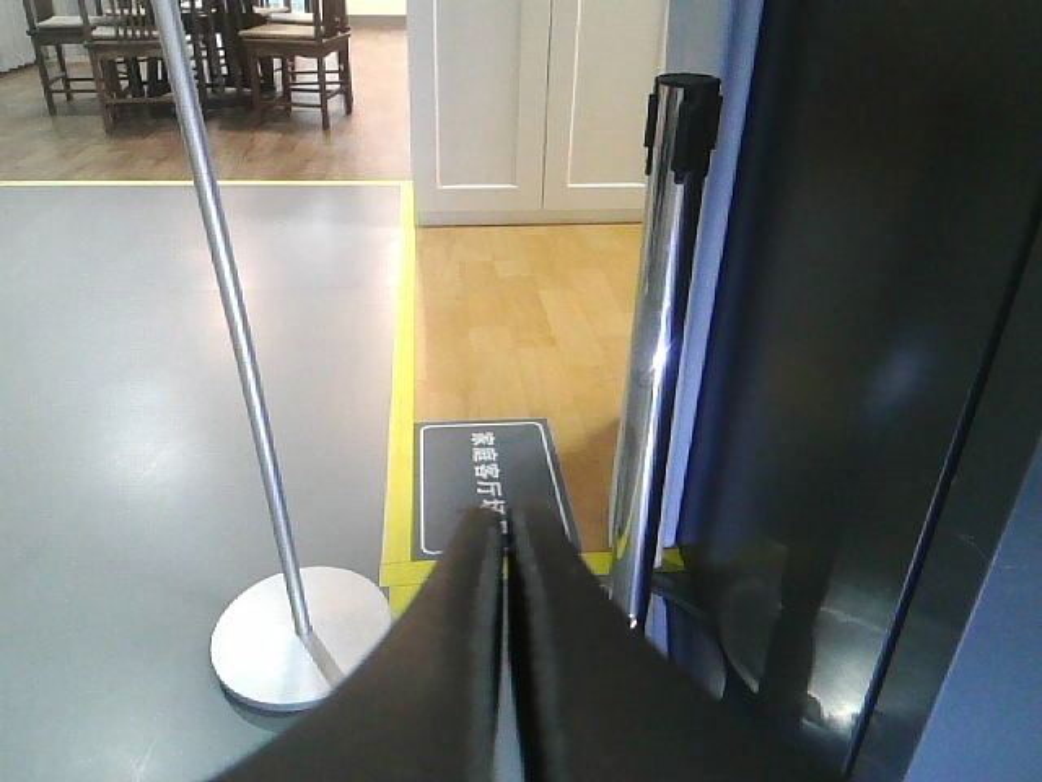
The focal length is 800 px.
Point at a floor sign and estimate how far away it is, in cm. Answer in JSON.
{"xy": [489, 489], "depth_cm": 159.4}
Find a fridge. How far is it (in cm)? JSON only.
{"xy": [847, 359], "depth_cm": 82.6}
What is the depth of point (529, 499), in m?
1.57
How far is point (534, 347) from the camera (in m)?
2.14
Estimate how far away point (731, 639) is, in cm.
118.5
